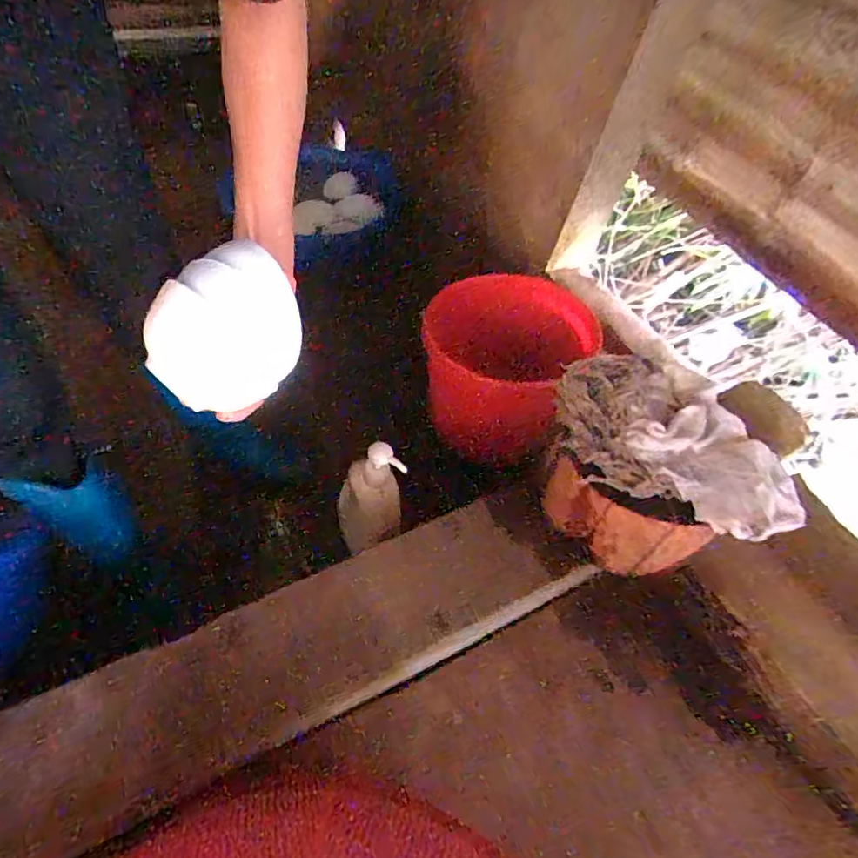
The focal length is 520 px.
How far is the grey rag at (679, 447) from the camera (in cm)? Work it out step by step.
Edges: (555, 401), (799, 496)
Real span ≈ 25.2 cm
Span in pixels = √((799 − 555)² + (496 − 401)²) = 262 px
Distance = focal length × real span ÷ span in pixels = 520 × 25.2 ÷ 262 = 50.0 cm
